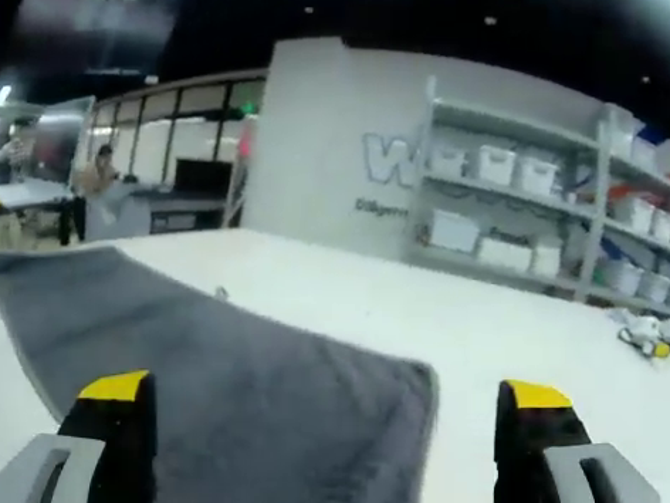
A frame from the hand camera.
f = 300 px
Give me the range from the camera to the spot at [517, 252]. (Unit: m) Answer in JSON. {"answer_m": 2.17}
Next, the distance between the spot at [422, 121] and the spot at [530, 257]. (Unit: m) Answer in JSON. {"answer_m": 1.59}
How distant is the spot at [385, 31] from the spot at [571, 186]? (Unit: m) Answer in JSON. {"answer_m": 2.36}
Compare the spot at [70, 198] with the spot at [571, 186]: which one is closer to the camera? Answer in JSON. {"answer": "spot at [70, 198]"}
